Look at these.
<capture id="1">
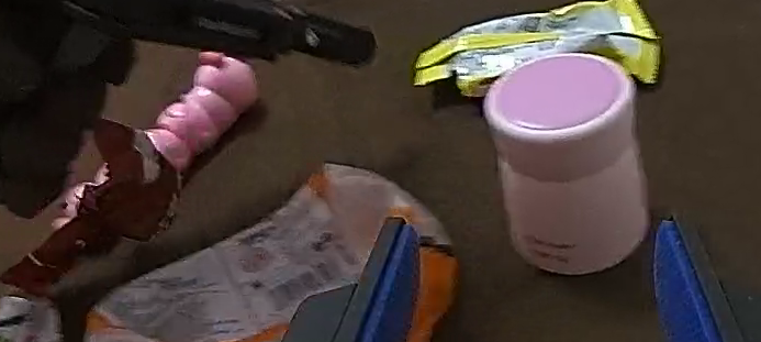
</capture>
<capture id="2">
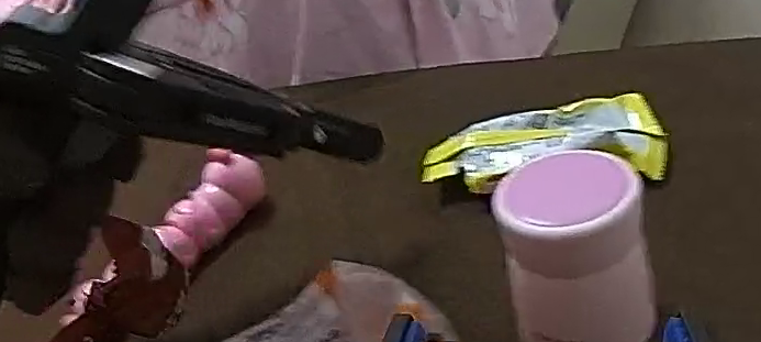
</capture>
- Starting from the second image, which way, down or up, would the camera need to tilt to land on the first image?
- Down
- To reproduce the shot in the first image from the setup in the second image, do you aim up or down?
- Down
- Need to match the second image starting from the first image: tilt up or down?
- Up
